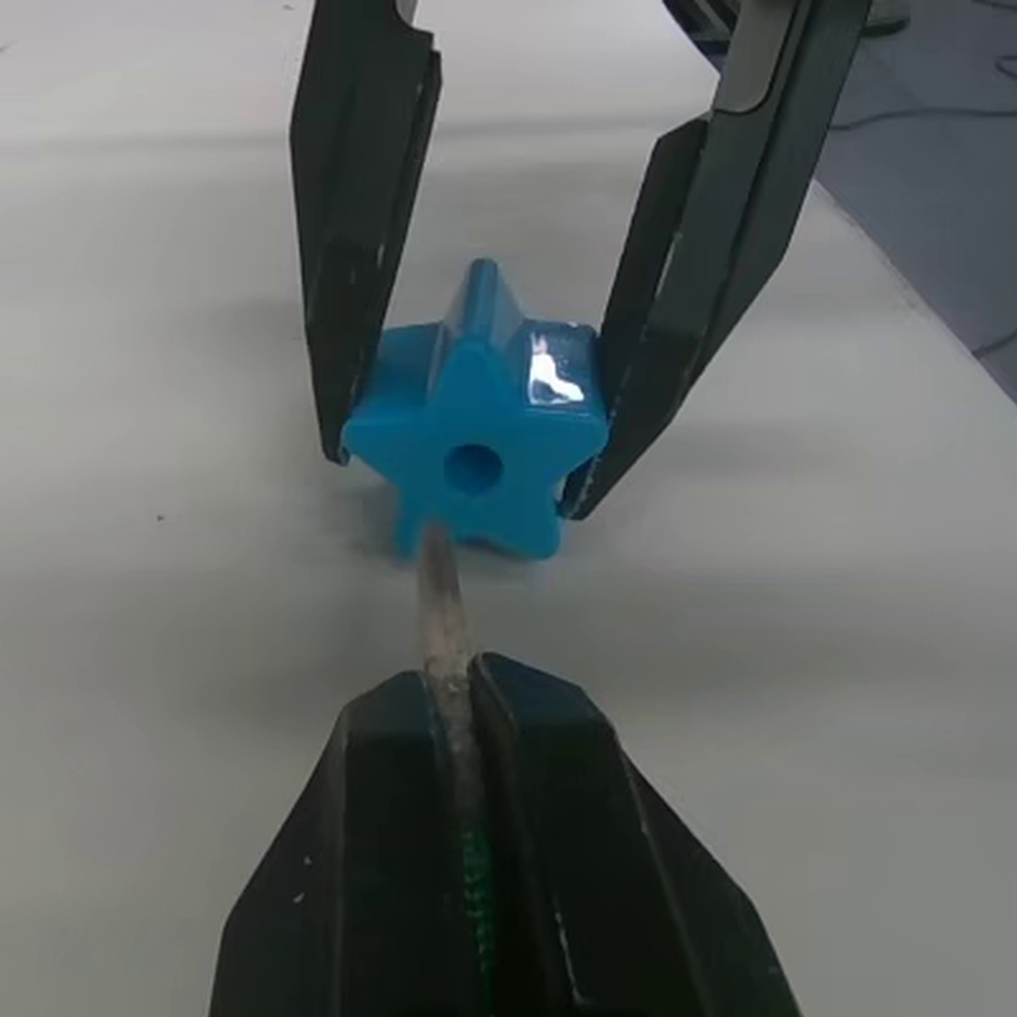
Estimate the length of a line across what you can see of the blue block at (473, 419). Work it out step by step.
Physical size ≈ 3.0 cm
Endpoints: (371, 373), (574, 465)
Size in the image = sqrt((574 - 371)^2 + (465 - 373)^2) = 223 px
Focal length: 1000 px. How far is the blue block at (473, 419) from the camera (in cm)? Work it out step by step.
Depth = focal length * physical size / size in the image = 1000 * 3.0 / 223 = 13.5 cm
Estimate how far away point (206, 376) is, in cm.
17.2
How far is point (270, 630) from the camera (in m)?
0.131
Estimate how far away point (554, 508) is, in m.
0.132
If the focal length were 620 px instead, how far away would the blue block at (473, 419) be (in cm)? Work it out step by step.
Depth = focal length * physical size / size in the image = 620 * 3.0 / 223 = 8.3 cm
